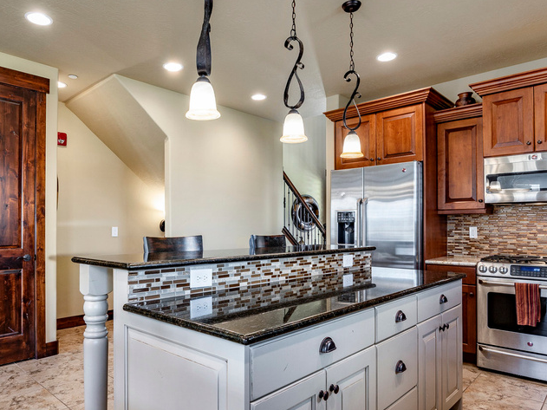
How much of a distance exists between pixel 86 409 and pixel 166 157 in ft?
10.2

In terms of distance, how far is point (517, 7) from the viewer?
2.96 metres

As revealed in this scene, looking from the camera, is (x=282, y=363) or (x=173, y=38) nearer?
(x=282, y=363)

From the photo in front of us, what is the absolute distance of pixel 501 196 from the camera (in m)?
3.64

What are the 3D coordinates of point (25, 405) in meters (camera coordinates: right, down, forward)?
(-1.65, 1.33, 2.47)

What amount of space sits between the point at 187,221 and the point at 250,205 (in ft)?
3.54

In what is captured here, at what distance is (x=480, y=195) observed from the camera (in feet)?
12.4

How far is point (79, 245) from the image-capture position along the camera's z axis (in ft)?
14.9

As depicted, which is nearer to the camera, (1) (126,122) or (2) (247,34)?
(2) (247,34)

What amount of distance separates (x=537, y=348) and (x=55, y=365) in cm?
386

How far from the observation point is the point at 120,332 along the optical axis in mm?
1510

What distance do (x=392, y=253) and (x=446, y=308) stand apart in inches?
60.0

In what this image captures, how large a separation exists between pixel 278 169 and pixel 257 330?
471cm

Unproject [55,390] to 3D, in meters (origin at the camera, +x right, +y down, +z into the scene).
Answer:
(-1.58, 1.34, 2.71)

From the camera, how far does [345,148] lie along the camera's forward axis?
284 centimetres

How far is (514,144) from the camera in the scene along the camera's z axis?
11.7 feet

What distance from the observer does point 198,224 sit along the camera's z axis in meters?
4.58

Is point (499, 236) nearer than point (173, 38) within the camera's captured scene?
No

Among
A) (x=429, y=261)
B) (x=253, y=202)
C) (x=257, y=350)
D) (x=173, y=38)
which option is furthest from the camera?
(x=253, y=202)

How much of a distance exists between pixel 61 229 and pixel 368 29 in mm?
3725

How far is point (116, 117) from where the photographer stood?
437 centimetres

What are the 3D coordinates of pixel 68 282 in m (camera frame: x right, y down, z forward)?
(-2.40, 0.90, 4.43)

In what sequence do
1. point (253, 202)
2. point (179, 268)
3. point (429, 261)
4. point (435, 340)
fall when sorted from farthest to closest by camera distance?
point (253, 202) → point (429, 261) → point (435, 340) → point (179, 268)
